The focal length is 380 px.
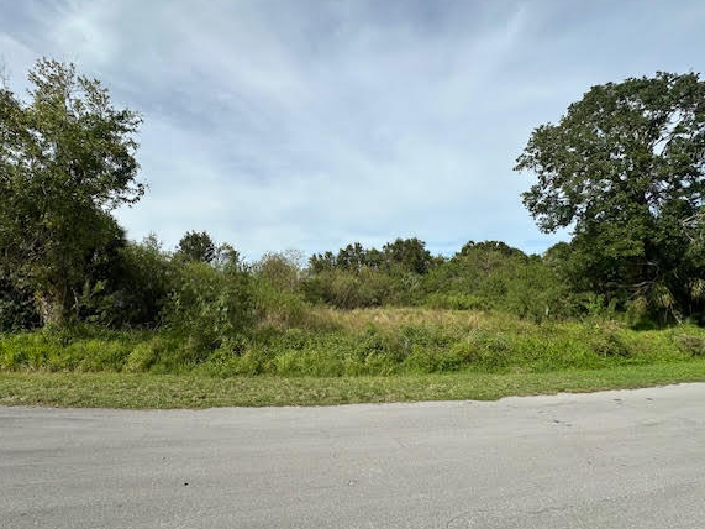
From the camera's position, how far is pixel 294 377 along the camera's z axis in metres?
9.70

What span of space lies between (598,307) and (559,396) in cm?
1639

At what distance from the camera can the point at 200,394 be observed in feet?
23.1

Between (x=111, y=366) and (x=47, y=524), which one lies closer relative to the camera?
(x=47, y=524)

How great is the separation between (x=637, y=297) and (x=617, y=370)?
491 inches

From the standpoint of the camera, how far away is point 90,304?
502 inches

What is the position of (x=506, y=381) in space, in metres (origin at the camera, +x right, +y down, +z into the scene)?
(3.62, 2.75, 8.99)

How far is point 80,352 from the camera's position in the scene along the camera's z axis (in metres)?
10.3

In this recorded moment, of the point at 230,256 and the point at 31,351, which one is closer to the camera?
the point at 31,351

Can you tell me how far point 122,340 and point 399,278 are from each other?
32.8 metres

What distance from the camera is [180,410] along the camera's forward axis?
6.06 meters

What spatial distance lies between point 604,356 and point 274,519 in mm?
13244

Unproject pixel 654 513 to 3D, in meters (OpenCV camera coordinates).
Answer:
(2.44, 2.01, 3.11)

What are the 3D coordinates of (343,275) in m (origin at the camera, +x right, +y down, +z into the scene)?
(-0.75, 0.92, 31.69)

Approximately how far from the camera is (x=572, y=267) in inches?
860

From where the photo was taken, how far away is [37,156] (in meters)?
10.6

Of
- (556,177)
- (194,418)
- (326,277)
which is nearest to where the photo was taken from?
(194,418)

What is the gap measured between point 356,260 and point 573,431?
5735 cm

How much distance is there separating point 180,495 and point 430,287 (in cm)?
3817

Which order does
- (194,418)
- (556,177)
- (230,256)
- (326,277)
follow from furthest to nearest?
(326,277) > (556,177) > (230,256) > (194,418)

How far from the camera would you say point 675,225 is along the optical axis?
18.9 m

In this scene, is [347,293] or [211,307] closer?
[211,307]

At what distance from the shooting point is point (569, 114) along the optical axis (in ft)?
72.5
